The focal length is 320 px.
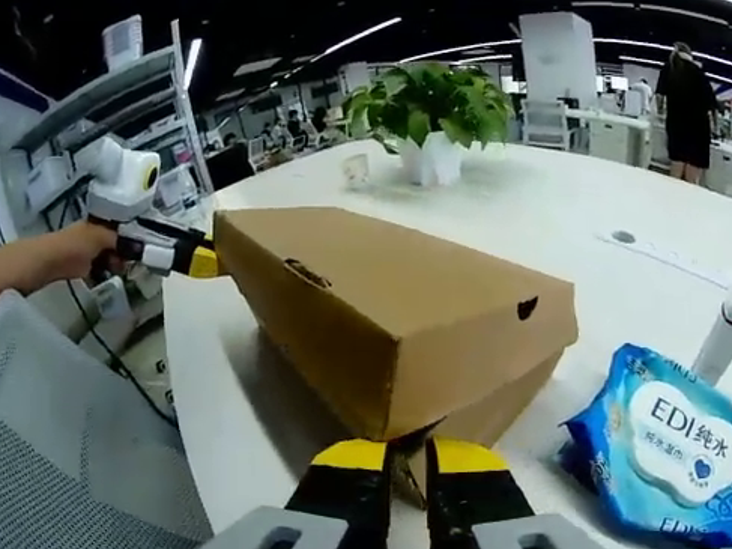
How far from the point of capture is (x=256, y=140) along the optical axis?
16.720ft

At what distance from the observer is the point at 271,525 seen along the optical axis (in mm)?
51

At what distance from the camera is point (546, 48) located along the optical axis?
12.017ft

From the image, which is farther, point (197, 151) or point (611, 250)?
point (197, 151)

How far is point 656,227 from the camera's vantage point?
371 millimetres

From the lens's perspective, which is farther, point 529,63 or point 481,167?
point 529,63

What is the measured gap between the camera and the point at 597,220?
428mm

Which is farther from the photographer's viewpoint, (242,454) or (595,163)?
(595,163)

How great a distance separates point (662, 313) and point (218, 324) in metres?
0.545

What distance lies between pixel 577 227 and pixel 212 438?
0.557 metres

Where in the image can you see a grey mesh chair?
(50, 473)

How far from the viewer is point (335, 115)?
5.612 metres

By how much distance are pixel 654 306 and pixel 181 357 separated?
57.3 cm

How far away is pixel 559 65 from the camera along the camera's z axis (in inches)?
143.46

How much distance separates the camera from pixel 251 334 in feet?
1.193

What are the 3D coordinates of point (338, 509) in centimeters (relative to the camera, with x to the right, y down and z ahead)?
(-0.8, 5.4, 6.0)

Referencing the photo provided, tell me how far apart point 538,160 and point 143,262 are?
0.966 m

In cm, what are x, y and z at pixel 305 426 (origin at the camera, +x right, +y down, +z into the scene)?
(-5.2, 12.3, 23.8)
